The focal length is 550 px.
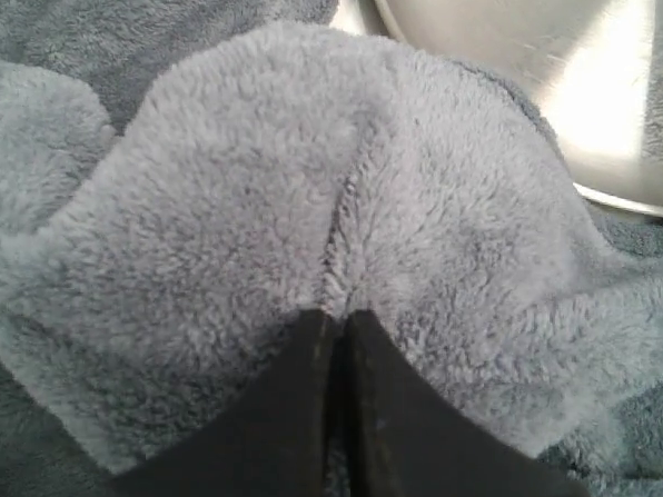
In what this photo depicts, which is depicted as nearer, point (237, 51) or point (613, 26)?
point (237, 51)

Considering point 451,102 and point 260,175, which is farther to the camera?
point 451,102

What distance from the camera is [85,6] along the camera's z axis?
0.638 feet

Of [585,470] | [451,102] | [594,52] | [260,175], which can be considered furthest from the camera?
[594,52]

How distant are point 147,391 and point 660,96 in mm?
225

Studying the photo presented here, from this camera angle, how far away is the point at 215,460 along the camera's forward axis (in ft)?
0.201

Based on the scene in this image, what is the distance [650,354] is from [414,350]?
0.068 meters

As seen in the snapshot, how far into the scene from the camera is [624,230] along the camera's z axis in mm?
200

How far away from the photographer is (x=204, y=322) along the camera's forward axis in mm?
113

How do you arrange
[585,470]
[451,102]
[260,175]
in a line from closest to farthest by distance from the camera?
[260,175]
[451,102]
[585,470]

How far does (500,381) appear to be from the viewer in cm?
12.9

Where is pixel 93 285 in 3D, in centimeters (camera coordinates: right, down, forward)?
(-4.7, 0.7, 11.1)

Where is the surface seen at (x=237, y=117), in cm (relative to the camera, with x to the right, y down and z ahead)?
(-2.1, -2.9, 11.9)

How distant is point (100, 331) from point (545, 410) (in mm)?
103

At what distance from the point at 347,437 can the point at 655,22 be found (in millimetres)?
225

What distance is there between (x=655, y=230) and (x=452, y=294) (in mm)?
120

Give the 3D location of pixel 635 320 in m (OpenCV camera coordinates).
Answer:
(0.079, 0.019, 0.144)

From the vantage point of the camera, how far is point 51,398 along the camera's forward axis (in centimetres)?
11.8

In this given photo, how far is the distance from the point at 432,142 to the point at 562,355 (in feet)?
0.199

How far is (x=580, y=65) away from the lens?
0.739 feet

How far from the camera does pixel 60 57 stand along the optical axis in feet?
0.630

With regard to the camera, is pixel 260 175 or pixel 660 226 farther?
pixel 660 226

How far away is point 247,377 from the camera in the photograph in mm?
114
